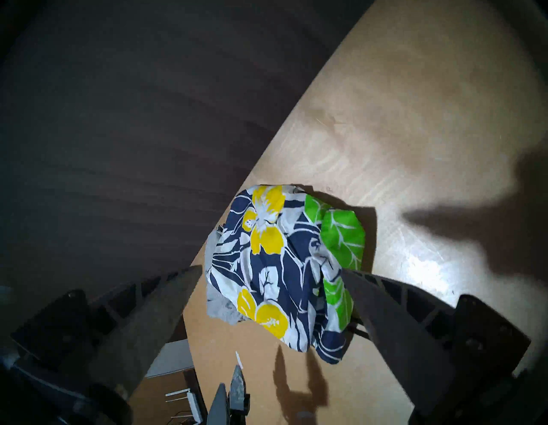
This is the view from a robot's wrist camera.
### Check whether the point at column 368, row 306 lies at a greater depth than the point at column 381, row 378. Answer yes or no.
no

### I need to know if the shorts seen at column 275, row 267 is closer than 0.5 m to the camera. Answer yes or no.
yes

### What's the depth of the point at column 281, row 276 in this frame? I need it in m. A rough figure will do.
0.32 m

